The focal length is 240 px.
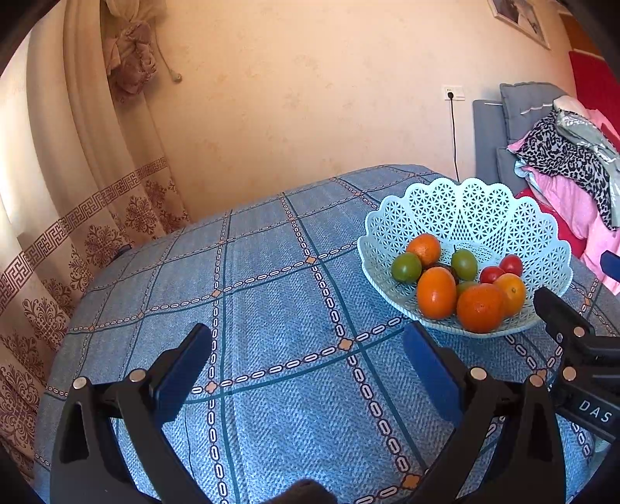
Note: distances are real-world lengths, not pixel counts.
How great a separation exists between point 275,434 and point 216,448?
0.05 m

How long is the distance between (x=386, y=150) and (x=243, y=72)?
2.594ft

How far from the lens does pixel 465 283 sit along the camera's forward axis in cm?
16.7

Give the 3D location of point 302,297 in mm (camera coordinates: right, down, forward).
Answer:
(-5, 44, 252)

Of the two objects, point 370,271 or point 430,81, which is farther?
point 430,81

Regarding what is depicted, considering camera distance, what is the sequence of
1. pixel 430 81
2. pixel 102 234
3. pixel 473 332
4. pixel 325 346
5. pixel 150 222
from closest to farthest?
pixel 473 332 < pixel 325 346 < pixel 102 234 < pixel 150 222 < pixel 430 81

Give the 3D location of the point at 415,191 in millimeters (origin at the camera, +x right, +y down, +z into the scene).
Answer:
(133, -80, 265)

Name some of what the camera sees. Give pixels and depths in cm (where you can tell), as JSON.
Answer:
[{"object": "blue checked tablecloth", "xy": [271, 279], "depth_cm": 28.7}, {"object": "patterned curtain", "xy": [78, 217]}, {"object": "pale blue lattice basket", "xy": [481, 206], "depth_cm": 23.5}]

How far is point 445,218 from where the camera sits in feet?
0.85

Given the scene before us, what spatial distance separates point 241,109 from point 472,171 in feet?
4.62

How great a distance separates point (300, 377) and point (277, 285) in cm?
12.2

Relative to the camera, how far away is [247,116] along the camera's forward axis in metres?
0.90

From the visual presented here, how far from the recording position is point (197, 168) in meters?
0.97

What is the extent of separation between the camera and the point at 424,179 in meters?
0.40

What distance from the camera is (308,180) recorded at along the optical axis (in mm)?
1110

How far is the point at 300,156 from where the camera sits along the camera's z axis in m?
1.04

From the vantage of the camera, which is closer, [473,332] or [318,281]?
[473,332]

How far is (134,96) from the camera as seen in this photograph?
0.59m
